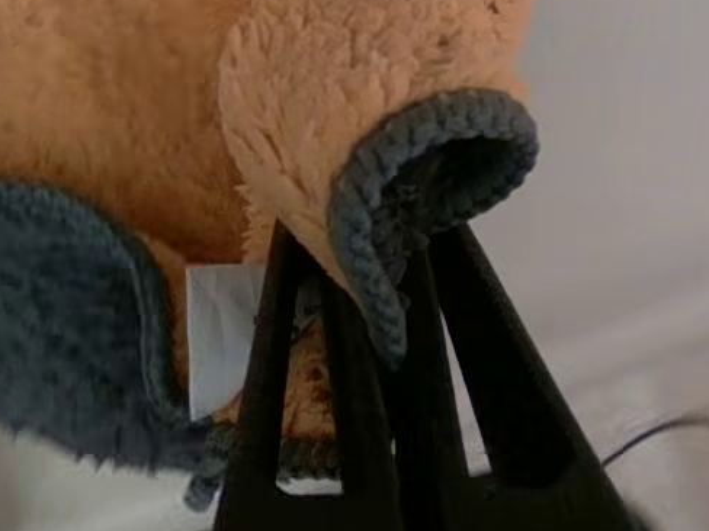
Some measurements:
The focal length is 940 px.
[request] How far into the scene is the point at column 624, row 287, counting from the camera, in centimetres?
[reply] 20.1 cm.
[request] Would you say the towel seen at column 66, row 3 lies more than 8 cm from where the camera is?
[reply] Yes.
[request] distance camera the point at column 35, row 10
In centimetres, please.
[reply] 14.9 cm.
[request] What's the camera depth reading for the point at column 606, row 187, in centimetres?
[reply] 19.2 cm.
[request] What is the depth value of the point at column 593, row 347, in centimetres?
[reply] 20.5 cm.
[request] Tell me the distance between the point at column 593, row 347 and the point at column 624, row 287. In centimetres, please.
[reply] 1.5 cm.
[request] Depth reading at the point at column 15, row 97, in centimetres?
[reply] 15.3 cm.
